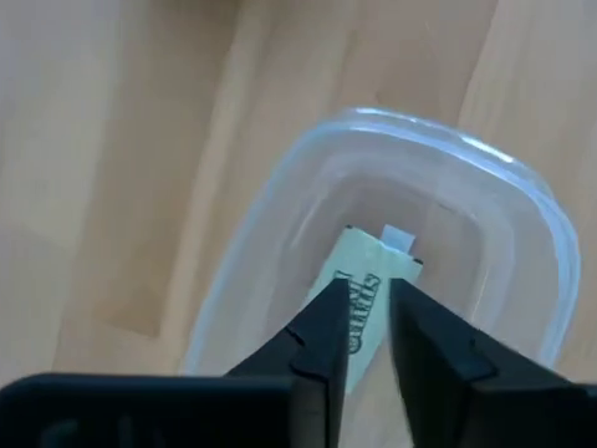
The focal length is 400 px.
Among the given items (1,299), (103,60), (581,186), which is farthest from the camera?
(1,299)

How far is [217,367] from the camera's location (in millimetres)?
176

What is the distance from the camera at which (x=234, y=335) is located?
0.568 ft

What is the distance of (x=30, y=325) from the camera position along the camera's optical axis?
0.195 metres

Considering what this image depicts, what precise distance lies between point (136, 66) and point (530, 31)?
0.156 metres

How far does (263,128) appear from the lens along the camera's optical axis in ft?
0.539

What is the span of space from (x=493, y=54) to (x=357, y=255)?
9.0 cm

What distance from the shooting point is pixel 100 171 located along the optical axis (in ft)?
0.594

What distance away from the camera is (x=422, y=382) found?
0.247 ft

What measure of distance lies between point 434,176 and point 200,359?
125 mm

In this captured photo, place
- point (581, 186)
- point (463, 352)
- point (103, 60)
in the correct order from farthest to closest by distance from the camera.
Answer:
point (103, 60) > point (581, 186) > point (463, 352)

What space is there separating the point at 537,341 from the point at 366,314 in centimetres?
6.7

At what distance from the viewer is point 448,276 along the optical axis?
6.01 inches

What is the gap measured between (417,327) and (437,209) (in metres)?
0.086

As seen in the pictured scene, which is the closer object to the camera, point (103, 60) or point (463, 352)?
point (463, 352)

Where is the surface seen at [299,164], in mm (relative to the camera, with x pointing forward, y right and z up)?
(162, 0, 24)

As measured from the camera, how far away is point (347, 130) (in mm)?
157

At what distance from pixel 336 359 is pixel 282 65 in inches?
5.04

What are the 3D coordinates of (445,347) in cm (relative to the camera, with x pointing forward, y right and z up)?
(6.5, 2.5, -2.1)

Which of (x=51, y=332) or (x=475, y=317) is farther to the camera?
(x=51, y=332)

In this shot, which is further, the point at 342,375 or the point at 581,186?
the point at 581,186

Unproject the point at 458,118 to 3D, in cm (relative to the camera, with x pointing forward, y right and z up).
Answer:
(14.8, 6.0, 4.0)

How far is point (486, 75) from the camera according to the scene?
0.475 ft
